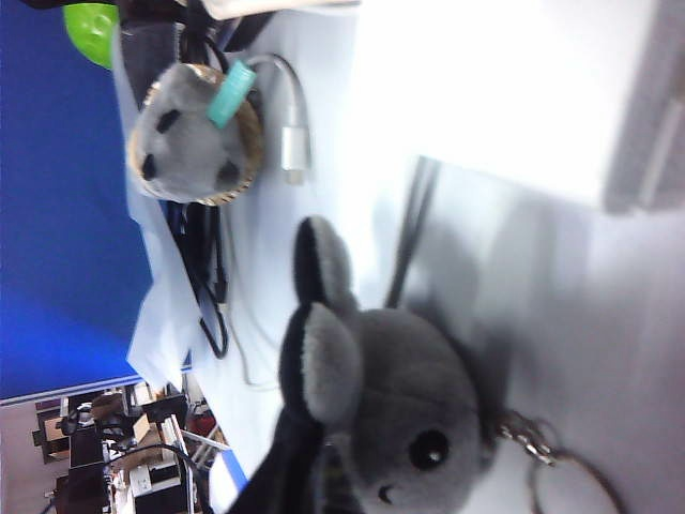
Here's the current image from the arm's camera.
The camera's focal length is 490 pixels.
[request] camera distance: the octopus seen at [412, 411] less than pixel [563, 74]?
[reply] no
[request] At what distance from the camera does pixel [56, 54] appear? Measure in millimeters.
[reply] 435 millimeters.
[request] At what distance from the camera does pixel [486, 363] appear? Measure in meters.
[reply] Roughly 0.127 meters from the viewpoint.
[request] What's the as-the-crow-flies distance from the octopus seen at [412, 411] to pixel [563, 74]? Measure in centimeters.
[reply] Best guess: 7.5 centimeters.
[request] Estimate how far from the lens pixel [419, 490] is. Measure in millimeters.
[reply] 108 millimeters from the camera.
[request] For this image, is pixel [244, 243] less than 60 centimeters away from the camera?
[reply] yes
